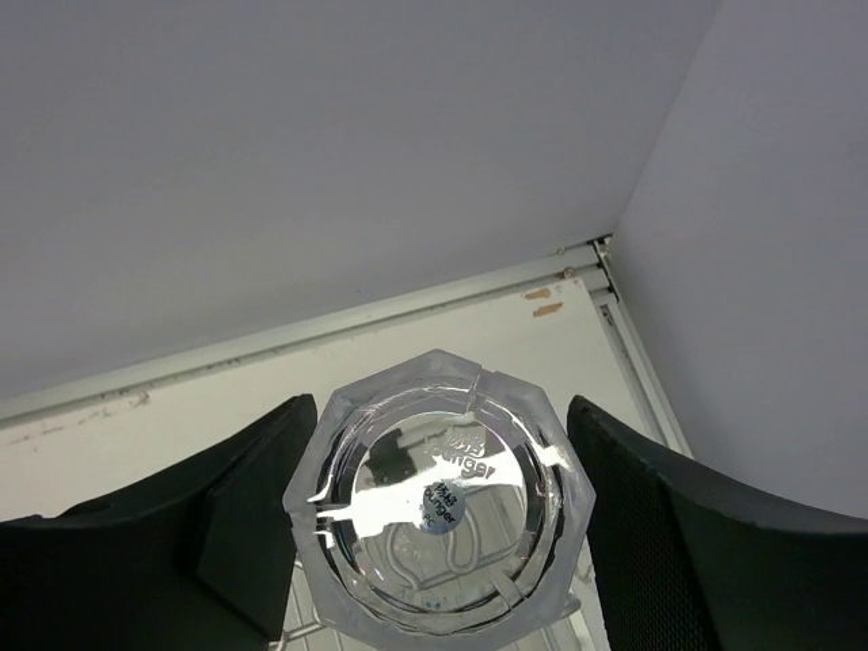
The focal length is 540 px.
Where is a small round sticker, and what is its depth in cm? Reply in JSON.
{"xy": [436, 501], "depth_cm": 13.1}
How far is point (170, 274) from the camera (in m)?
0.426
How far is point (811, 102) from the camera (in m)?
0.294
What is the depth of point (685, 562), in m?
0.074
